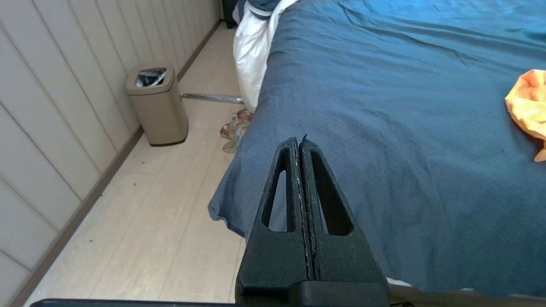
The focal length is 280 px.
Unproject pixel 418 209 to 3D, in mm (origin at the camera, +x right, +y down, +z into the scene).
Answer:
(194, 75, 366)

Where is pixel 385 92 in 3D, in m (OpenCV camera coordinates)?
(0.181, -0.099, 0.447)

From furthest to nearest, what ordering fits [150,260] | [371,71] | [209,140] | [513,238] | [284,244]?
[209,140], [150,260], [371,71], [513,238], [284,244]

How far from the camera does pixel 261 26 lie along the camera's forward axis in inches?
34.42

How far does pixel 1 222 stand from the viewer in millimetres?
711

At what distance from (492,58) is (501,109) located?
0.629ft

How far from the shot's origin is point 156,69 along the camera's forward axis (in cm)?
110.2

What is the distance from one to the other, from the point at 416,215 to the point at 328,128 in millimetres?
166

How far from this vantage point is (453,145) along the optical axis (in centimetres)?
37.4

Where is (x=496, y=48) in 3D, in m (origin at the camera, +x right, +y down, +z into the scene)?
(0.465, -0.218, 0.574)

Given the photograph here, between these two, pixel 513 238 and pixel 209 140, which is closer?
pixel 513 238

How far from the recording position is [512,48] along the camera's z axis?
1.876ft

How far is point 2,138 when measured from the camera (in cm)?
68.7

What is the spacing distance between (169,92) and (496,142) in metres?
0.970

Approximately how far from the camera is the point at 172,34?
1414 mm

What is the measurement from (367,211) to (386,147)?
91 millimetres

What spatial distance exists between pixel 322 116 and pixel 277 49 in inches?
10.32

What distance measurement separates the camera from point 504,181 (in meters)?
0.345

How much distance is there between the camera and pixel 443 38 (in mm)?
608

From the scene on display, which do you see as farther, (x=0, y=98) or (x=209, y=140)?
(x=209, y=140)

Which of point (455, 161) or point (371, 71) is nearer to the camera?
point (455, 161)

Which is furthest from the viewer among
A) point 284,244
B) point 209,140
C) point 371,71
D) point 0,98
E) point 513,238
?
point 209,140

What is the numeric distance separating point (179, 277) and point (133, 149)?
0.613m
